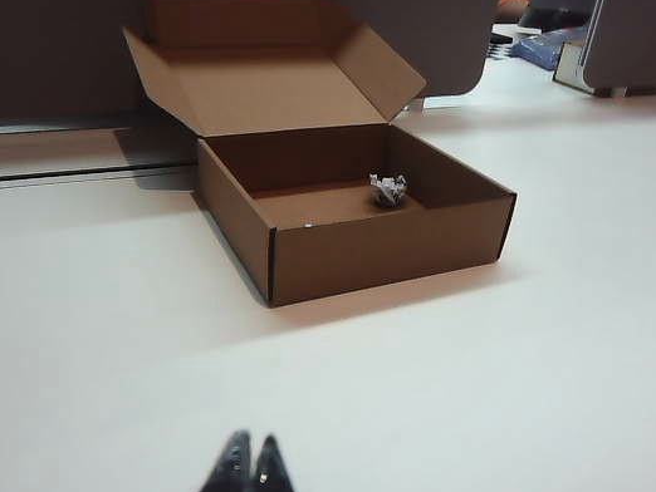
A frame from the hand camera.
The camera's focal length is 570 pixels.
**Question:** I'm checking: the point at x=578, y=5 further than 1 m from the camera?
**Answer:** yep

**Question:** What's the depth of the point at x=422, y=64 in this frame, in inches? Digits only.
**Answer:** 31.8

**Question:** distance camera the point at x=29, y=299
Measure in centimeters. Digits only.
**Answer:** 38.7

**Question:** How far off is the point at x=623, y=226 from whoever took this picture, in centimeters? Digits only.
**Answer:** 55.1

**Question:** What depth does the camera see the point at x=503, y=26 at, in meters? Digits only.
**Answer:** 1.662

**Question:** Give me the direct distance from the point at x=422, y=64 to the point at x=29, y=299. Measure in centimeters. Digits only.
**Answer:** 61.4

